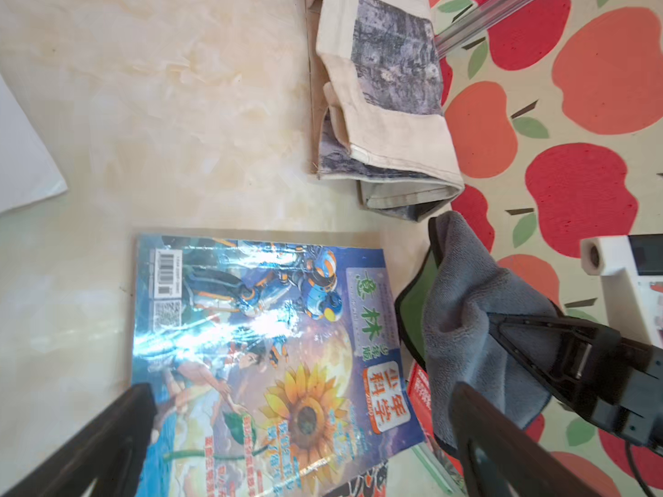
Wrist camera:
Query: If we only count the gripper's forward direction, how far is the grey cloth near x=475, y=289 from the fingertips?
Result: 6.4 inches
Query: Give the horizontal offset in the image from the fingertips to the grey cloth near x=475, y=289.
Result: right: 6.3 inches
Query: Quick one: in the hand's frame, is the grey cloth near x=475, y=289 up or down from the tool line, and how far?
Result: down: 3.6 inches
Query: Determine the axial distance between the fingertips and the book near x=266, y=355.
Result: 4.3 inches
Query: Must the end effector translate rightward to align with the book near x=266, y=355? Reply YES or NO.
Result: NO
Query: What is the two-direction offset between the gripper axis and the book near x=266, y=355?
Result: left: 1.1 inches, down: 4.3 inches
